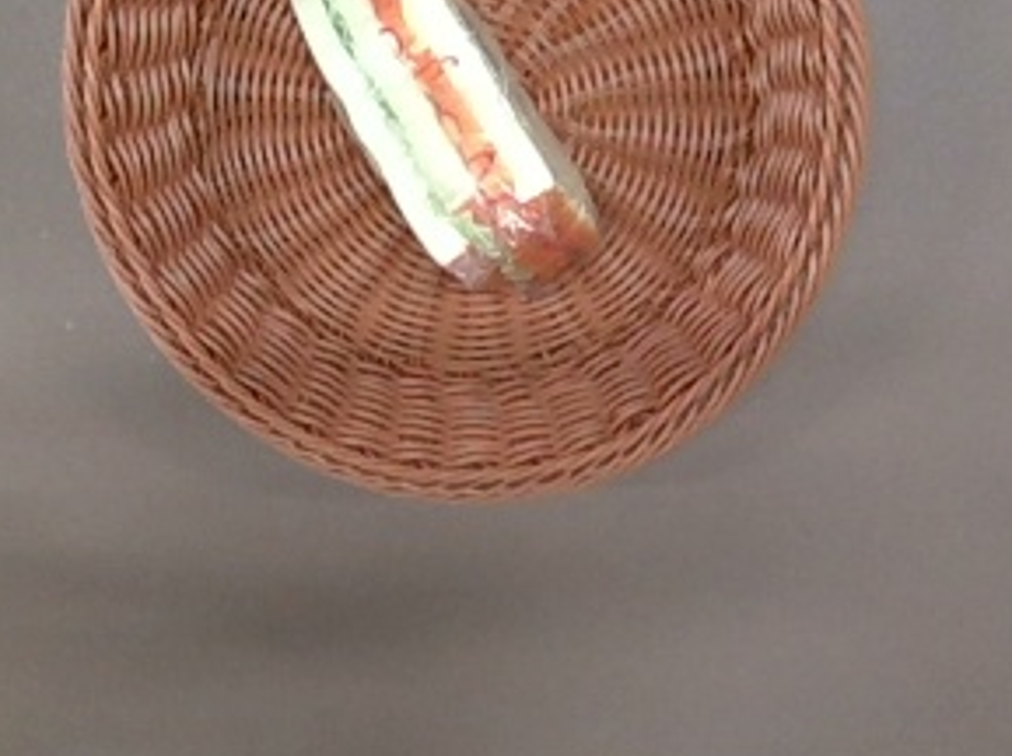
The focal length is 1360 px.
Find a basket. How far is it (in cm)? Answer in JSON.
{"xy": [632, 355], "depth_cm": 56.1}
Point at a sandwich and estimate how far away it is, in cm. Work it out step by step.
Pixel: (432, 99)
Endpoints: (362, 147), (497, 60)
Size in pixels = √((497 − 362)² + (147 − 60)²) = 161 px
True size ≈ 5.4 cm
Depth = focal length × true size ÷ size in pixels = 1360 × 5.4 ÷ 161 = 45.6 cm
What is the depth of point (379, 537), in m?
0.615
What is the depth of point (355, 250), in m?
0.553
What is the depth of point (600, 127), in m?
0.535
